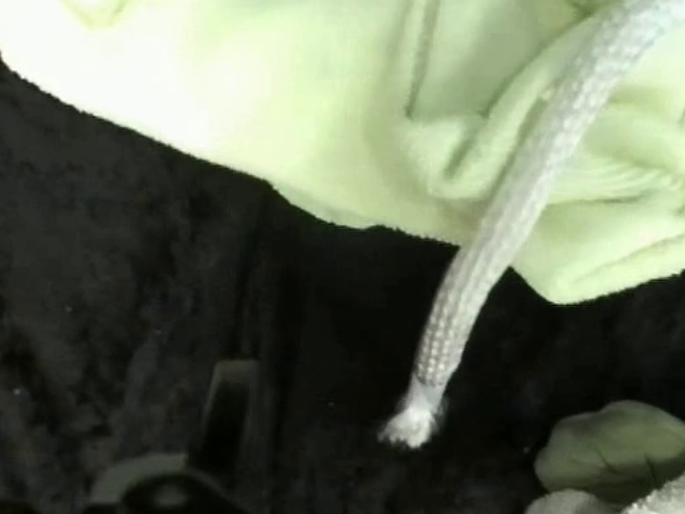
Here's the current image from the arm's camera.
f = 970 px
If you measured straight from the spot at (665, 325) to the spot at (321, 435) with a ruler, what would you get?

Estimated: 132 millimeters.

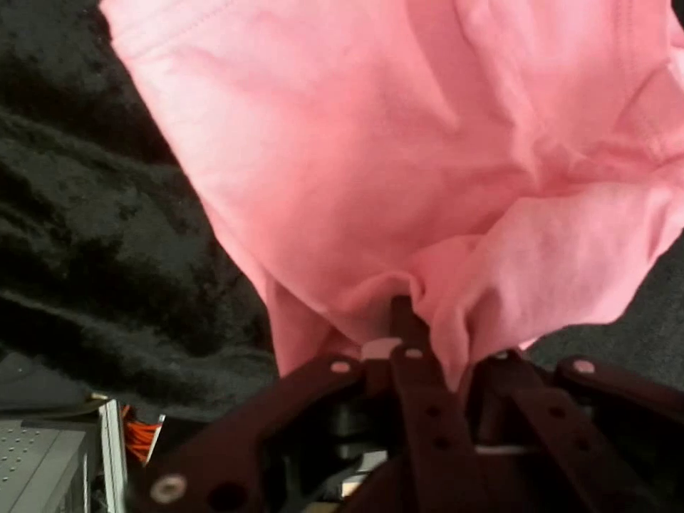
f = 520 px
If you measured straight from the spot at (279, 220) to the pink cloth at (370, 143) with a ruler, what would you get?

Estimated: 41 millimeters.

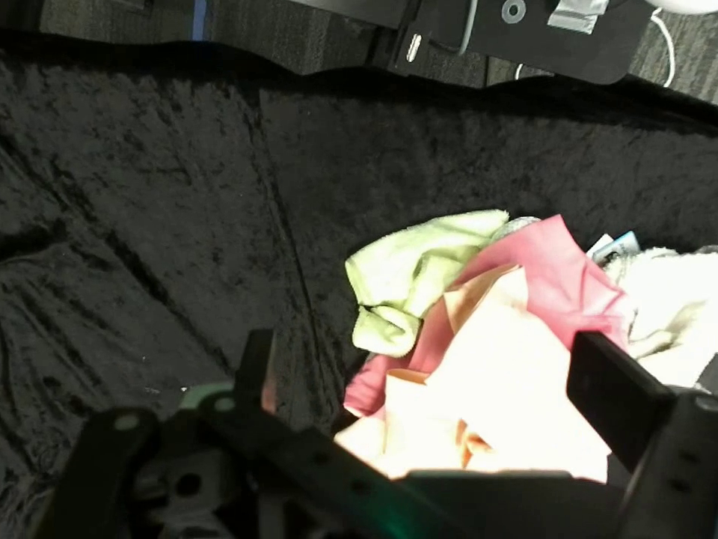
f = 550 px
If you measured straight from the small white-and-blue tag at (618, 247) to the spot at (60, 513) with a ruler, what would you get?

Estimated: 514 millimeters.

